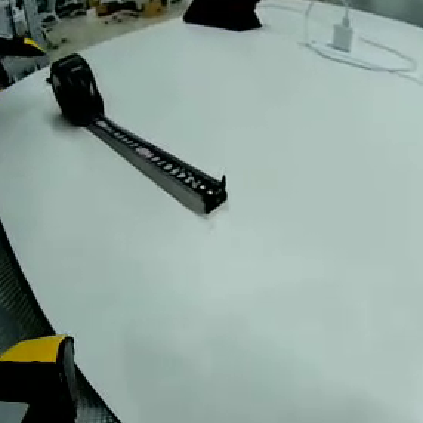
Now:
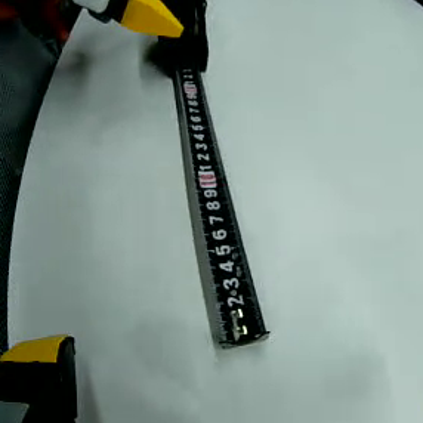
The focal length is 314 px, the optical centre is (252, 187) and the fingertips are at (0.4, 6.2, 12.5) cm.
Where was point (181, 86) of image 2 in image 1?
[95, 126]
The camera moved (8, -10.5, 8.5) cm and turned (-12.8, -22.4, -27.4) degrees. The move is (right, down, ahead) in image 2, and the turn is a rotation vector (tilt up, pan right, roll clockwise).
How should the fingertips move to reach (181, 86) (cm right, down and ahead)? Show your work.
Match in image 1: (95, 126)
Lens distortion: too large to triangulate
Depth by eye ≈ 24.5 cm
Right of the camera ≈ -5.9 cm
Down from the camera ≈ -8.3 cm
From the fingertips = (right, down, depth) − fingertips = (-5.9, -8.3, 24.5) − (0.4, 6.2, 12.5) = (-6.3, -14.5, 12.0) cm
Between the fingers? no
